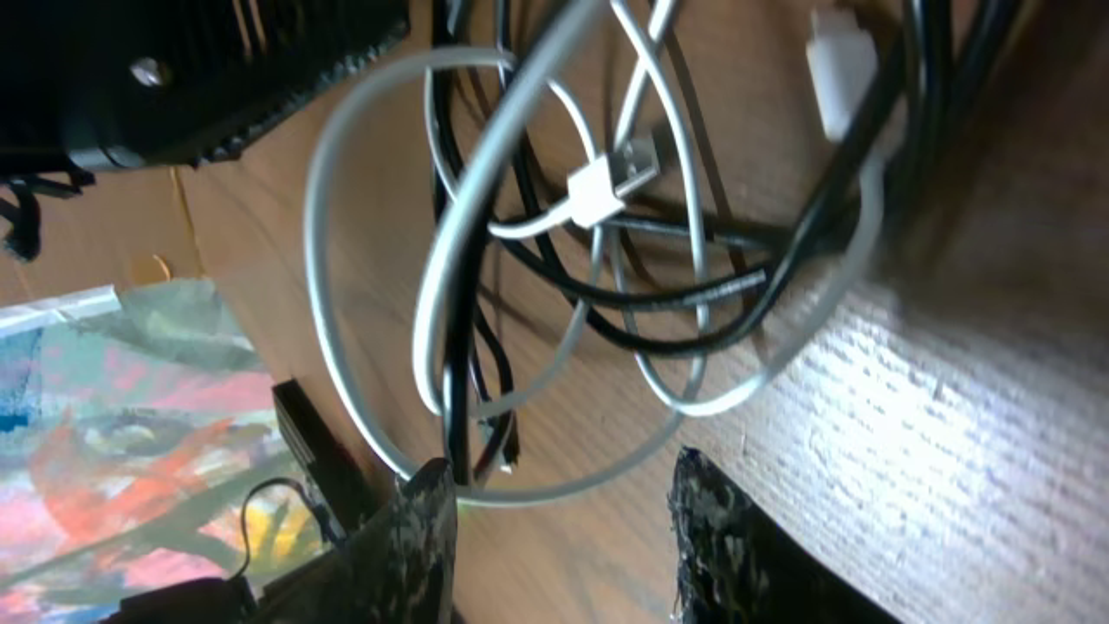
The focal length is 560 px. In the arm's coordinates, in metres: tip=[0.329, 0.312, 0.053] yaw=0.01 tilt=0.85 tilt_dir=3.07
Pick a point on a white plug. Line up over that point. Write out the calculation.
White plug: at (841, 51)
Going straight down, the gripper lands at: (739, 400)
Offset right in the picture: about 0.010 m
Offset up in the picture: about 0.074 m
Picture right, in the arm's axes = (cos(yaw), sin(yaw)) = (cos(0.01), sin(0.01)) = (1.000, 0.010)
Picture up, in the arm's axes = (-sin(yaw), cos(yaw)) = (-0.010, 1.000)
Move = offset right * picture right + offset up * picture up = 0.010 * (1.000, 0.010) + 0.074 * (-0.010, 1.000) = (0.009, 0.074) m
Goal = tip + move = (0.329, 0.312) + (0.009, 0.074) = (0.338, 0.386) m
Length of the move = sqrt(0.009^2 + 0.074^2) = 0.075 m
Lined up already (within 0.02 m)? 0.075 >= 0.02, so no
